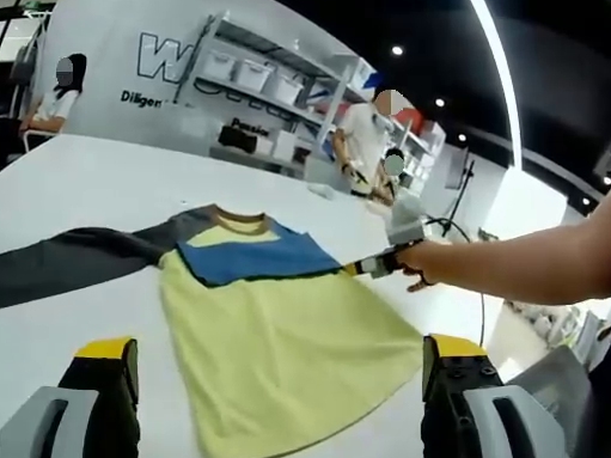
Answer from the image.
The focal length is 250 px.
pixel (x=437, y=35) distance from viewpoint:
221 centimeters.
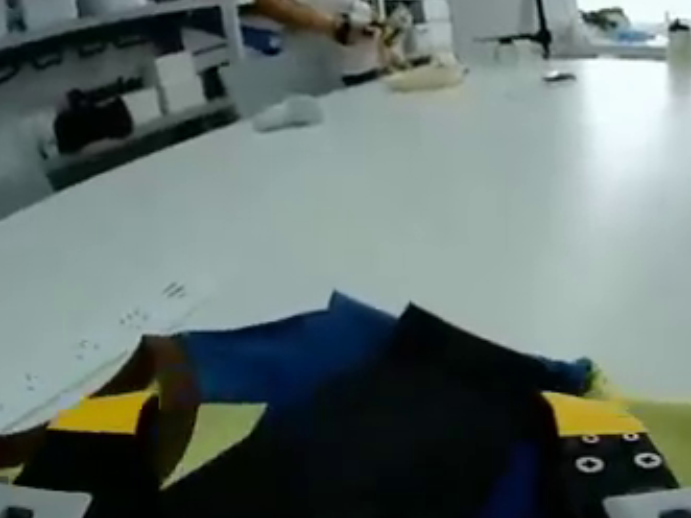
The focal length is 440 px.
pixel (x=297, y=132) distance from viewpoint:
77 centimeters.
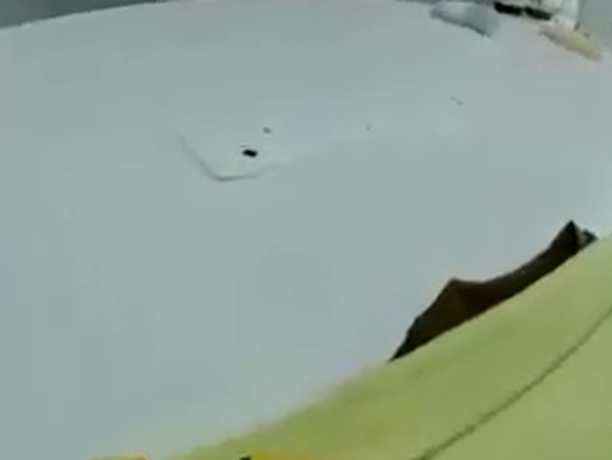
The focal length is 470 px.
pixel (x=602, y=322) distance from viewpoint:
20 centimeters.
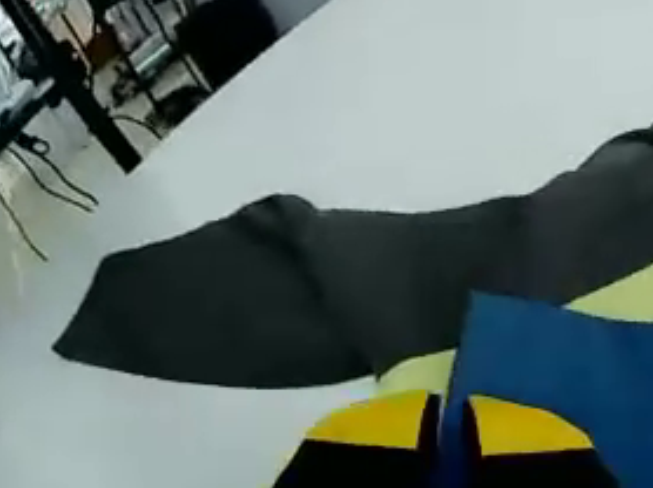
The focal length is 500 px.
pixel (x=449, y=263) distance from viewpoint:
18 centimeters.
